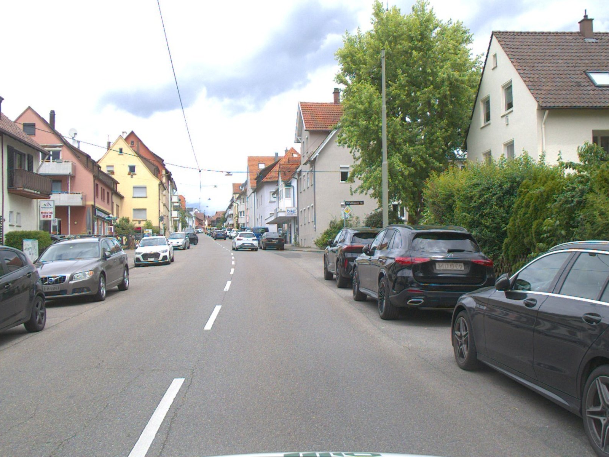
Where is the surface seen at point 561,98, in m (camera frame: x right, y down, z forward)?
(11.39, -5.50, 27.23)

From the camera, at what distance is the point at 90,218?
55.1 m

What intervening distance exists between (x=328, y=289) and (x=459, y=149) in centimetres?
2320

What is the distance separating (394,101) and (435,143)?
528 cm

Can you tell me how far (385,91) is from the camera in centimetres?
3089

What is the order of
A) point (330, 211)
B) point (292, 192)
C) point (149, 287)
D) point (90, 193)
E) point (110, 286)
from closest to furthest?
point (110, 286) → point (149, 287) → point (330, 211) → point (90, 193) → point (292, 192)

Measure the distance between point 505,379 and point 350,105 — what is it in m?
28.5

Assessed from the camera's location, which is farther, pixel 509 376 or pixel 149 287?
pixel 149 287

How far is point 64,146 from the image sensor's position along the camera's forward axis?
58.9 m

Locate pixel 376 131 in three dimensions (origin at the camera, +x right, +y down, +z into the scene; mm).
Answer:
(3945, -5048, 33709)

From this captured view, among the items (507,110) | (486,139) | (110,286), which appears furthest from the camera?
(486,139)

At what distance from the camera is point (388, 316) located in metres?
10.8

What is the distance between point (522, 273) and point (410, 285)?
4.13 metres

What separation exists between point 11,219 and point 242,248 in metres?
18.0

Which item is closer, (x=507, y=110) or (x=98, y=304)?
(x=98, y=304)

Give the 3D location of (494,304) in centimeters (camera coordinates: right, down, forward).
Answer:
(192, 73, 624)

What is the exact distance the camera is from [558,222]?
43.4 ft

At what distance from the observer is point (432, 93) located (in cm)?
3321

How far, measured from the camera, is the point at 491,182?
17449mm

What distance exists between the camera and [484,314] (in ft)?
21.7

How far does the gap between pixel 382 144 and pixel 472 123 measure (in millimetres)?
5089

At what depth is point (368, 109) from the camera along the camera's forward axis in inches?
1301

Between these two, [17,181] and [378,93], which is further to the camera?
[378,93]
